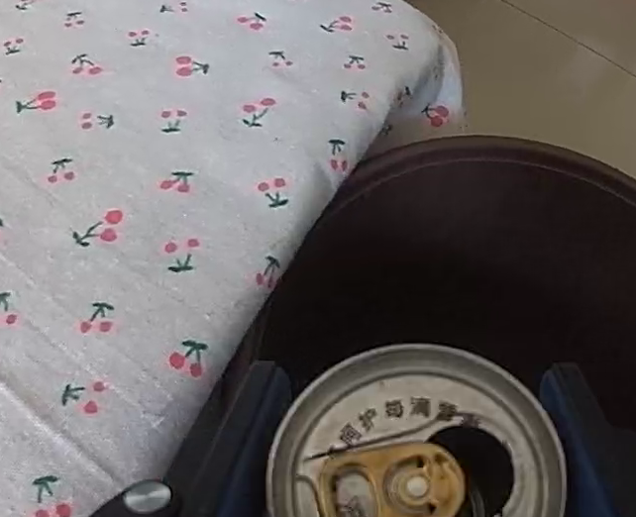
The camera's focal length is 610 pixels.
Relative to the table located at column 23, row 157, the spot at pixel column 466, row 56 is further back by 0.580 m.
From the camera's viewpoint, the closer of the spot at pixel column 203, row 512 and the spot at pixel column 560, row 171 is the spot at pixel column 203, row 512.
Measured in 3D, the distance from the spot at pixel column 466, row 56 to the table located at column 23, row 157 is 0.701 m.
The segment joining the spot at pixel column 560, row 171 and the spot at pixel column 569, row 249 has a length of 0.050 m.
The spot at pixel column 68, row 236 has a depth from the camera of 0.188 m.
